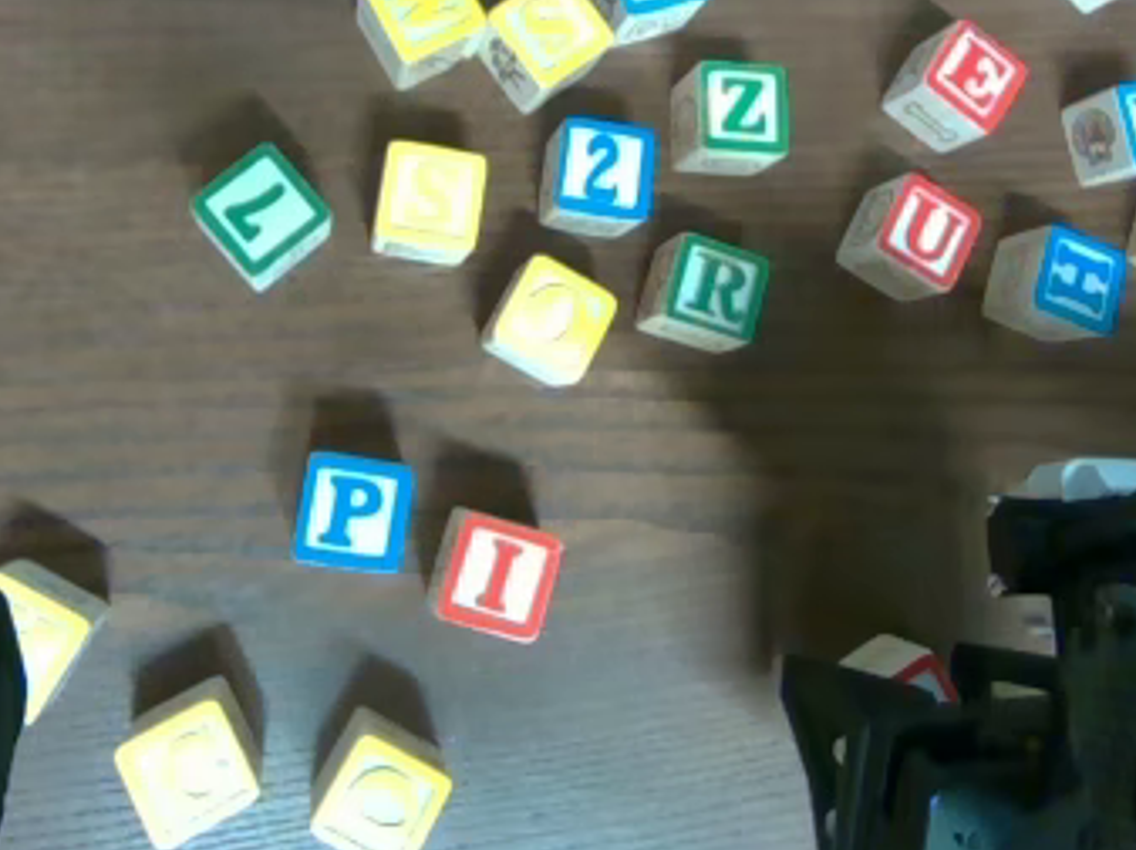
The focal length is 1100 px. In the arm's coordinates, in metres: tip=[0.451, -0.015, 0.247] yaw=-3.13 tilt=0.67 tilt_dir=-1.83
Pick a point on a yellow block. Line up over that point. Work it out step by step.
Yellow block: at (183, 763)
Going straight down, the gripper lands at: (365, 529)
Gap right in the image ≈ -0.046 m
Gap up in the image ≈ -0.061 m
Image right, in the arm's axes = (cos(yaw), sin(yaw)) = (cos(-3.13), sin(-3.13)) = (-1.000, -0.012)
Image up, in the arm's axes = (-sin(yaw), cos(yaw)) = (0.012, -1.000)
Move = gap right × image right + gap up × image up = -0.046 × (-1.000, -0.012) + (-0.061) × (0.012, -1.000) = (0.045, 0.062) m
Target = tip + move = (0.451, -0.015) + (0.045, 0.062) = (0.496, 0.047) m
Distance to move = √(0.045² + 0.062²) = 0.077 m
Lined up before moving (within 0.02 m)? 0.077 ≥ 0.02, so no
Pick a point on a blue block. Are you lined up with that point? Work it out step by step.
Blue block: at (359, 487)
Going straight down, the gripper lands at: (365, 529)
Gap right in the image ≈ -0.002 m
Gap up in the image ≈ 0.012 m
Image right, in the arm's axes = (cos(yaw), sin(yaw)) = (cos(-3.13), sin(-3.13)) = (-1.000, -0.012)
Image up, in the arm's axes = (-sin(yaw), cos(yaw)) = (0.012, -1.000)
Move = gap right × image right + gap up × image up = -0.002 × (-1.000, -0.012) + 0.012 × (0.012, -1.000) = (0.002, -0.012) m
Target = tip + move = (0.451, -0.015) + (0.002, -0.012) = (0.453, -0.027) m
Distance to move = √(0.002² + (-0.012)²) = 0.012 m
Lined up (within 0.02 m)? 0.012 < 0.02, so yes
